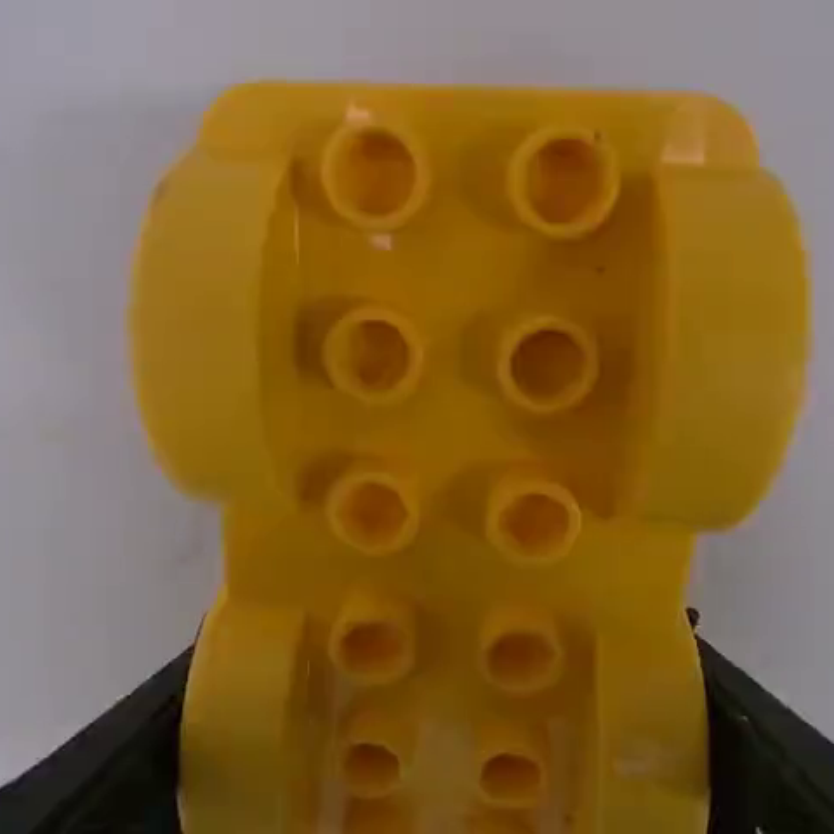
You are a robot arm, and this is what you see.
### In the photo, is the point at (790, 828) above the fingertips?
No

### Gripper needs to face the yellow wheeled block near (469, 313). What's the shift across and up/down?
Right: 2 millimetres and up: 53 millimetres

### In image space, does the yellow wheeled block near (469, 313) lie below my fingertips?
No

